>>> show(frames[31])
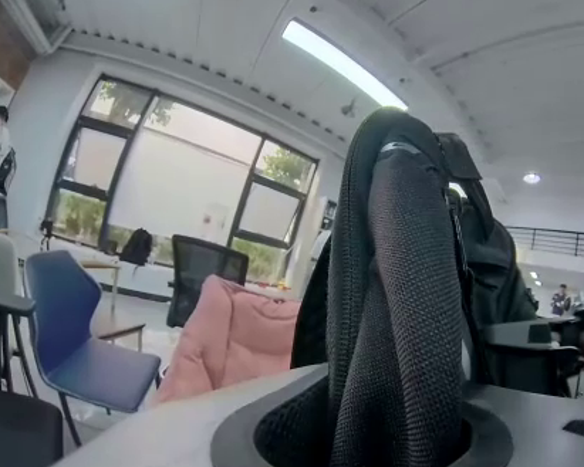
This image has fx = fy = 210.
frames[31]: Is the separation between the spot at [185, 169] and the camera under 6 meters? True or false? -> True.
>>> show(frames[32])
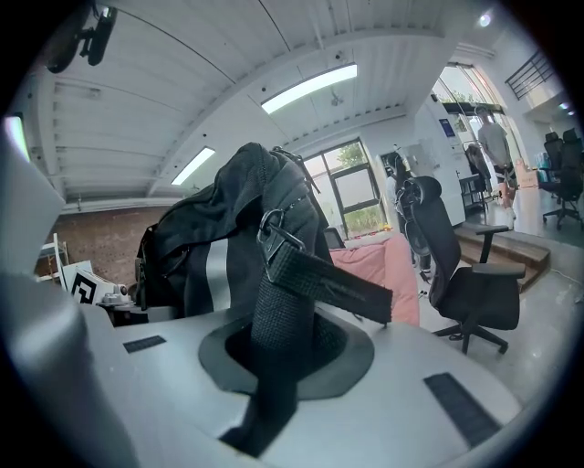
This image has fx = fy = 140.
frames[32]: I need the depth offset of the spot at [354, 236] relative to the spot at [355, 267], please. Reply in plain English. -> The distance from the camera to the spot at [354, 236] exceeds that to the spot at [355, 267] by 2.28 meters.
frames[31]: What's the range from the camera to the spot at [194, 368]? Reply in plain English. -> The spot at [194, 368] is at a depth of 0.61 meters.
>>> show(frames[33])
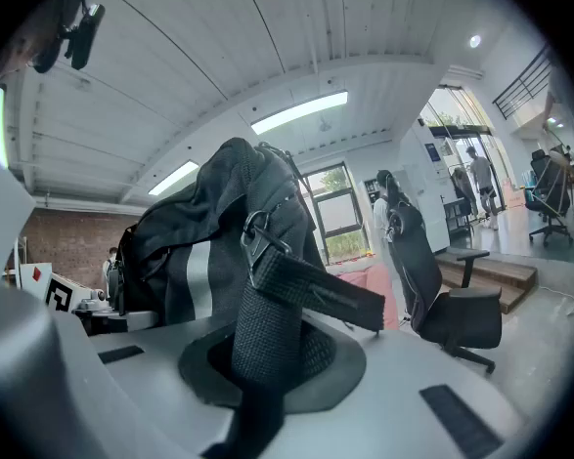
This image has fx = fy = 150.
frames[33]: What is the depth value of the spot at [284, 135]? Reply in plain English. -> The estimated depth of the spot at [284, 135] from the camera is 2.36 meters.
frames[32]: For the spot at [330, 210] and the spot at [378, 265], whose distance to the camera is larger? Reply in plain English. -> Seen from the camera, of the spot at [330, 210] and the spot at [378, 265] the further one is the spot at [330, 210].
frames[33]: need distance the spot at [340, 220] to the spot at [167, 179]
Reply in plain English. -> Measured point to point, the spot at [340, 220] and the spot at [167, 179] are 3.45 meters apart.
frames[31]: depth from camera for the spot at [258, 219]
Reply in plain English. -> As far as I can tell, the spot at [258, 219] is 3.33 meters from the camera.
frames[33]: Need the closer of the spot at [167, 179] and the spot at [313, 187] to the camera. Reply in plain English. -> Checking the spot at [167, 179] against the spot at [313, 187], the one with less depth is the spot at [167, 179].
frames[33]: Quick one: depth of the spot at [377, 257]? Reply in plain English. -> The depth of the spot at [377, 257] is 2.47 meters.
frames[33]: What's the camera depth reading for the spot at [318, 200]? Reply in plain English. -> From the lens, the spot at [318, 200] is about 3.37 meters away.
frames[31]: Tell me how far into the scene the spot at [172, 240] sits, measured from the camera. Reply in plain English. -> The distance from the camera to the spot at [172, 240] is 1.26 meters.
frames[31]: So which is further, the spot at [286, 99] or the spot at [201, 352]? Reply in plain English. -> Of the spot at [286, 99] and the spot at [201, 352], the camera is farther from the spot at [286, 99].
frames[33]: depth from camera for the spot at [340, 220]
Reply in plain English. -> The camera depth at the spot at [340, 220] is 3.23 meters.
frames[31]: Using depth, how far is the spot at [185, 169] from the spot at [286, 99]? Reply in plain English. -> Measured point to point, the spot at [185, 169] and the spot at [286, 99] are 1.64 meters apart.
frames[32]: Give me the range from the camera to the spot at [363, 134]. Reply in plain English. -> The depth of the spot at [363, 134] is 2.37 meters.
